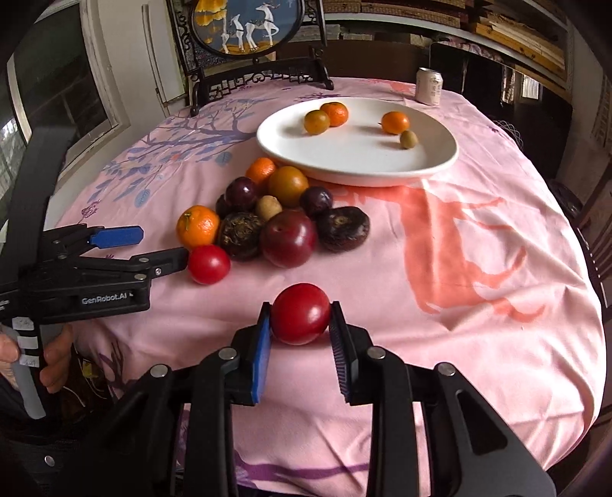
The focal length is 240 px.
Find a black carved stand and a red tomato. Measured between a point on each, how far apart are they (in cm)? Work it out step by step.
Black carved stand: pixel (209, 88), depth ≈ 52.0 cm
Red tomato: pixel (300, 313), depth ≈ 10.6 cm
Gap in the image plane ≈ 55.6 cm
Depth gap = 52.0 - 10.6 = 41.4 cm
Straight-line distance = √(gap in the image plane² + depth gap²) = √(55.6² + 41.4²) = 69.3 cm
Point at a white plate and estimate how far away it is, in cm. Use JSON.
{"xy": [355, 154], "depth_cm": 26.0}
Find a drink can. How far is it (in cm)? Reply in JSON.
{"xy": [430, 80], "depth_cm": 37.0}
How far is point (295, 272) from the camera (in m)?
0.172
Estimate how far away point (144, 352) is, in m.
0.113
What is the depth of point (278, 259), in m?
0.154
